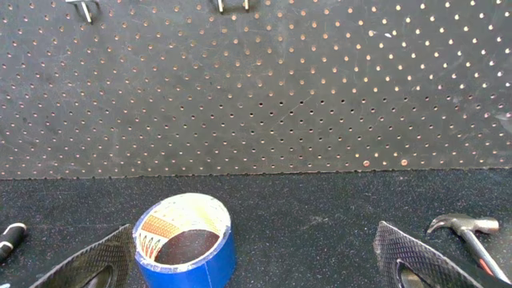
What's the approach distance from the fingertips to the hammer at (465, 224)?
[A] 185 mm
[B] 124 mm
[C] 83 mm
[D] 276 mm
B

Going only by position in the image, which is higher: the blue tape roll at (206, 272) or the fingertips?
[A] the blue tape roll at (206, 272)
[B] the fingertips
B

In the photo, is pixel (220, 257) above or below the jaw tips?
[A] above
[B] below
B

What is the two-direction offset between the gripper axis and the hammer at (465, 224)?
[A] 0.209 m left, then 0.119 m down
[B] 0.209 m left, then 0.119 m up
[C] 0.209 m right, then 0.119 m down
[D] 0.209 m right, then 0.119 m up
C

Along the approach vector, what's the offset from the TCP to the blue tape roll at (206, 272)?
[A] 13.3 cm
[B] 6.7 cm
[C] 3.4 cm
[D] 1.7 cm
B

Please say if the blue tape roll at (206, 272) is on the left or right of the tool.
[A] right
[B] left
B

